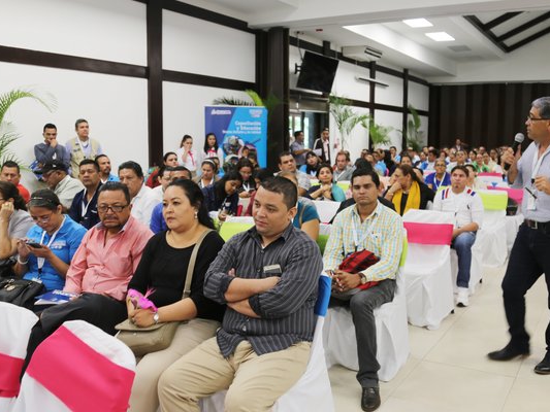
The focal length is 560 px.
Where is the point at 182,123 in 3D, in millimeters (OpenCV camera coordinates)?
(-1562, -1403, 9627)

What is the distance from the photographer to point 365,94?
52.0 feet

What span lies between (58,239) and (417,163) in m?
8.99

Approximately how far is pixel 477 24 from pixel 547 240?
13129 mm

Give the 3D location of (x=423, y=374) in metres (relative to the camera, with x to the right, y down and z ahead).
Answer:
(0.94, 1.07, 3.53)

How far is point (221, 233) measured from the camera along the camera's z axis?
3727mm

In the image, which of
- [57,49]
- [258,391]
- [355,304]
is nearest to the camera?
[258,391]

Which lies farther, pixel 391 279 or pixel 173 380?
pixel 391 279

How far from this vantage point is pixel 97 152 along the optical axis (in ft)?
25.4

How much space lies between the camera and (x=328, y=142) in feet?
43.3

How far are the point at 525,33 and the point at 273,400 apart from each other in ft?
62.8

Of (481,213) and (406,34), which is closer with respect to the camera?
(481,213)

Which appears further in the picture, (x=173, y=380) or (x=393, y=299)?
(x=393, y=299)

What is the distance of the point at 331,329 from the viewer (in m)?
3.60

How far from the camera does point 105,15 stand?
8144mm

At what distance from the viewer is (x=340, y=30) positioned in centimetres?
1222

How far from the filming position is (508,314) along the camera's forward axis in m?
3.52

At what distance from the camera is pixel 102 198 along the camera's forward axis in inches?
118

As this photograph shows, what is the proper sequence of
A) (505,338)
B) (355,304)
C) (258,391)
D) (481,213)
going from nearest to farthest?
(258,391) < (355,304) < (505,338) < (481,213)

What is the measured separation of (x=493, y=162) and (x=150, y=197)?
1034cm

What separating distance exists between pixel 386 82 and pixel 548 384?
1484cm

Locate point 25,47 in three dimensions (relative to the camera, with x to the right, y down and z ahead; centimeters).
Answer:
(-308, -196, 715)

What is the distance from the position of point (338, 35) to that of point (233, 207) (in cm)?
873
